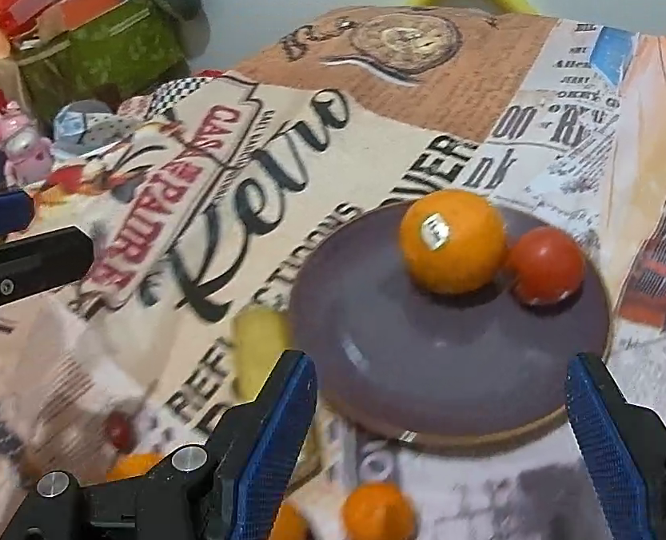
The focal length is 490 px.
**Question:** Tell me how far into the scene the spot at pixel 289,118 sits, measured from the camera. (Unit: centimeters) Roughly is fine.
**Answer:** 47 centimeters

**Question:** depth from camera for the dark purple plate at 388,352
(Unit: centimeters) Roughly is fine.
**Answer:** 29 centimeters

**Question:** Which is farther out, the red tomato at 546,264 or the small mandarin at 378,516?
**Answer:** the red tomato

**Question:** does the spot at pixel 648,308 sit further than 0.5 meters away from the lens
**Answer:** no

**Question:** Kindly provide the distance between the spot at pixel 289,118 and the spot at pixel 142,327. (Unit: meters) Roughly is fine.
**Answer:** 0.25 meters

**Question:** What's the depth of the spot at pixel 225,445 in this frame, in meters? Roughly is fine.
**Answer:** 0.08 meters

